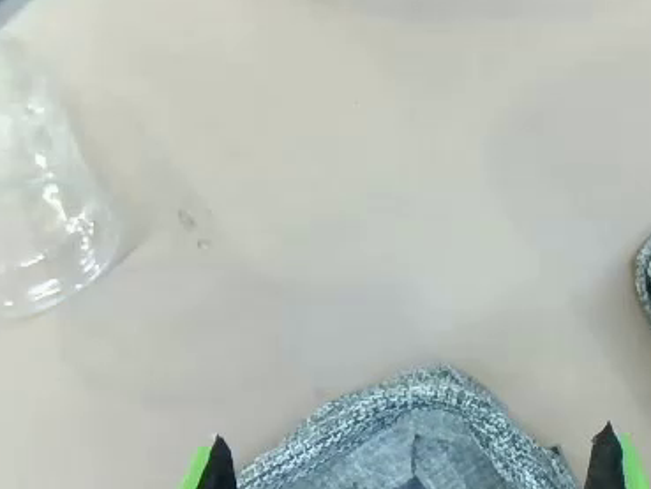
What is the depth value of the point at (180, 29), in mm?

287 millimeters.

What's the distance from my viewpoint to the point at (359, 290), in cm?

24.6 centimeters.

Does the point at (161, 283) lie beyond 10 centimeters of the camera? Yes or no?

Yes.

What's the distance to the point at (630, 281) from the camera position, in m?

0.223 meters.

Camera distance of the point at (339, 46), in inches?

10.5 inches.

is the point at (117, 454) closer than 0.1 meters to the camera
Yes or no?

No.

